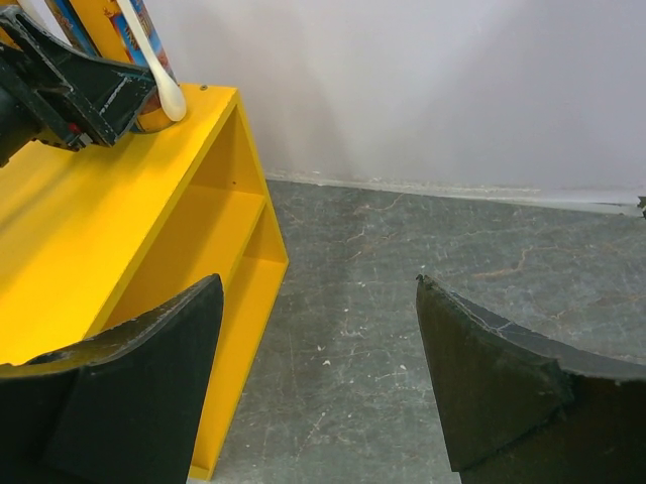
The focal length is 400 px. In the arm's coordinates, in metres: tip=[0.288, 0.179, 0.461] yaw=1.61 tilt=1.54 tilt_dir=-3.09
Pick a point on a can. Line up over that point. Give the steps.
Can: pixel (95, 27)
Going straight down, the gripper lands at: (355, 463)
Error right in the picture ≈ -0.171 m
Error up in the picture ≈ 0.231 m
Picture right, in the arm's axes = (cos(yaw), sin(yaw)) = (cos(1.61), sin(1.61)) = (-0.039, 0.999)
Picture up, in the arm's axes = (-sin(yaw), cos(yaw)) = (-0.999, -0.039)
Move = error right × picture right + error up × picture up = -0.171 × (-0.039, 0.999) + 0.231 × (-0.999, -0.039) = (-0.224, -0.180) m
New position = tip + move = (0.288, 0.179) + (-0.224, -0.180) = (0.064, -0.001) m
Length of the move = √((-0.224)² + (-0.180)²) = 0.287 m
Already lined up (within 0.02 m)? 0.287 ≥ 0.02, so no
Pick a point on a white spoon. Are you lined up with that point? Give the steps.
White spoon: pixel (174, 103)
Going straight down, the gripper lands at: (355, 463)
Error right in the picture ≈ -0.142 m
Error up in the picture ≈ 0.241 m
Picture right, in the arm's axes = (cos(yaw), sin(yaw)) = (cos(1.61), sin(1.61)) = (-0.039, 0.999)
Picture up, in the arm's axes = (-sin(yaw), cos(yaw)) = (-0.999, -0.039)
Move = error right × picture right + error up × picture up = -0.142 × (-0.039, 0.999) + 0.241 × (-0.999, -0.039) = (-0.235, -0.151) m
New position = tip + move = (0.288, 0.179) + (-0.235, -0.151) = (0.053, 0.028) m
Length of the move = √((-0.235)² + (-0.151)²) = 0.279 m
Lined up (within 0.02 m)? 0.279 ≥ 0.02, so no
